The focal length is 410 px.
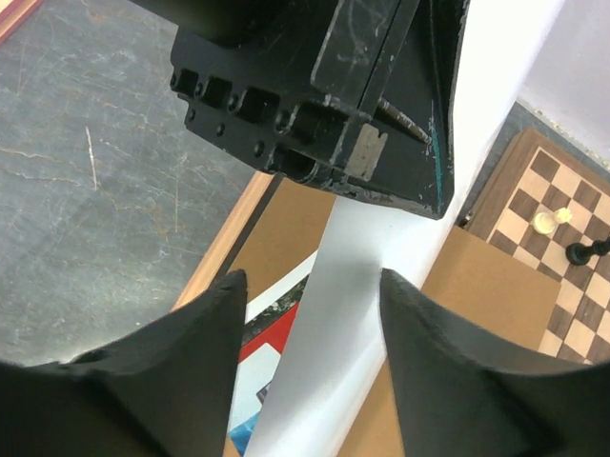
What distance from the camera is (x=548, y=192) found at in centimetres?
46.0

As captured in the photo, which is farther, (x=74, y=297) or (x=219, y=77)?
(x=74, y=297)

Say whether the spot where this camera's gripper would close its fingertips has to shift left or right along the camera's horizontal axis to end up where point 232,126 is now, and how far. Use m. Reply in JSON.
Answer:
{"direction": "left", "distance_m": 0.020}

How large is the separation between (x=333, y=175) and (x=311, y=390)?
0.096 meters

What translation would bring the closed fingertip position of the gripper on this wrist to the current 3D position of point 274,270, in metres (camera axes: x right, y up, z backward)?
(-0.032, -0.022, -0.242)

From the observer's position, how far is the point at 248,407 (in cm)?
36.2

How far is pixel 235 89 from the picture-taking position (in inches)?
3.65

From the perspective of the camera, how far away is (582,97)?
491 millimetres

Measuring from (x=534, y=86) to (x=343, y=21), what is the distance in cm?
54.8

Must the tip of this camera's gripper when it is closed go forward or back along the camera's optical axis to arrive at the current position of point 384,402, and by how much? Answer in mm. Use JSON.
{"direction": "forward", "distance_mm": 226}

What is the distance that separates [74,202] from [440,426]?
0.409m

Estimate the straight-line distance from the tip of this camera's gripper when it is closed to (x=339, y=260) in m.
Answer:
0.012

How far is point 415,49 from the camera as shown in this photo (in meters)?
0.112

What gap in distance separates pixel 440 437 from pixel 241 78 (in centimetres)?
8.9

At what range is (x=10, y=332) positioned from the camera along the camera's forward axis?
364 millimetres

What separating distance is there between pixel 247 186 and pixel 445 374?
1.173 feet

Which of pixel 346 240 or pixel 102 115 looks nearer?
pixel 346 240

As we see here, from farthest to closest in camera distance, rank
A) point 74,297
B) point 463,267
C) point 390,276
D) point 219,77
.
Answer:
point 463,267, point 74,297, point 390,276, point 219,77

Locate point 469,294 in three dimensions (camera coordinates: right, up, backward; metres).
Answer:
(0.164, -0.066, -0.405)

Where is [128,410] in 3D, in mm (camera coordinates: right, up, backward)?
(-27, -28, -63)

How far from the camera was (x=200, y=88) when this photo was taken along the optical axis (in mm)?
108

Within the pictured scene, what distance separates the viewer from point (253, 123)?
94 mm

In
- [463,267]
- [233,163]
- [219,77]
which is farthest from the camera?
[233,163]

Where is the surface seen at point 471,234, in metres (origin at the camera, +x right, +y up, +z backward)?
(0.171, -0.006, -0.417)

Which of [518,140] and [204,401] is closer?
[204,401]

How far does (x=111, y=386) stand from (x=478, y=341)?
6.6 centimetres

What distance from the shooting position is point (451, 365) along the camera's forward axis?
0.256 feet
